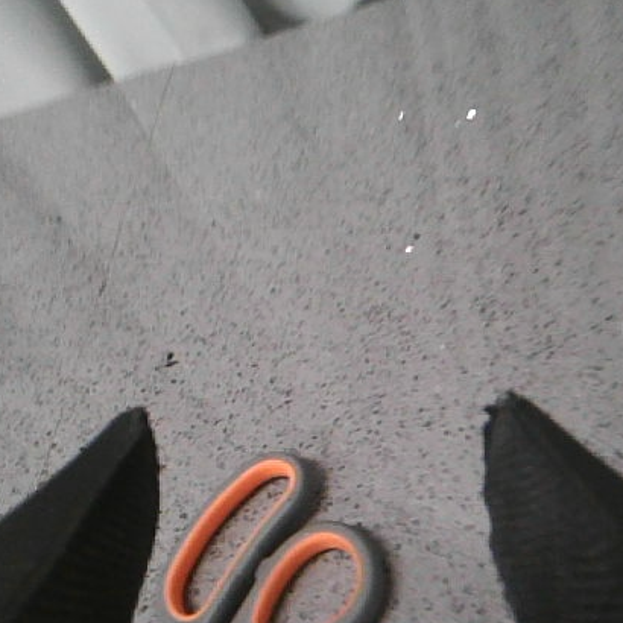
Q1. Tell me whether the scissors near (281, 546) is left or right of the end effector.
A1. Left.

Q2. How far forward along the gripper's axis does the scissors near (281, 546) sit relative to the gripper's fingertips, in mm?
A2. 112 mm.

